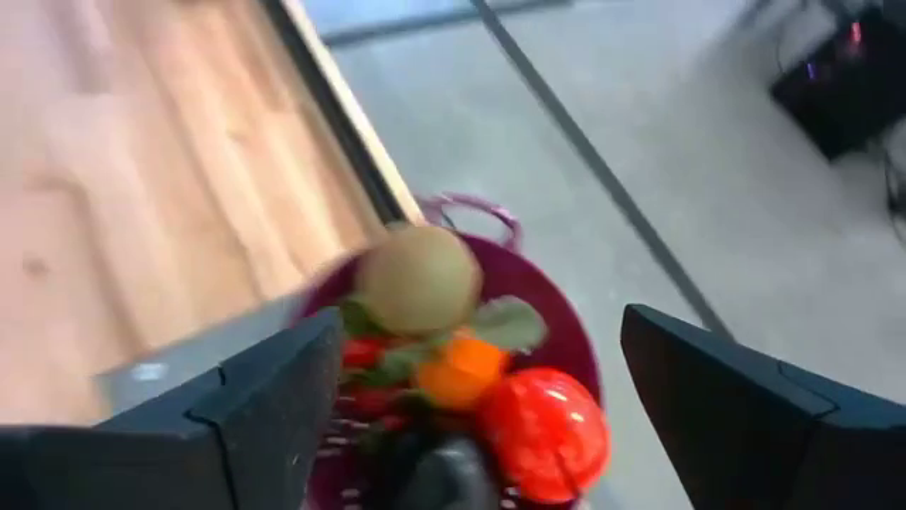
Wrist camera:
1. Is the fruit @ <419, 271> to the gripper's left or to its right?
Hmm, left.
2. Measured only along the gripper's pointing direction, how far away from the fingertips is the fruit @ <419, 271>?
I'd say 7.7 cm.
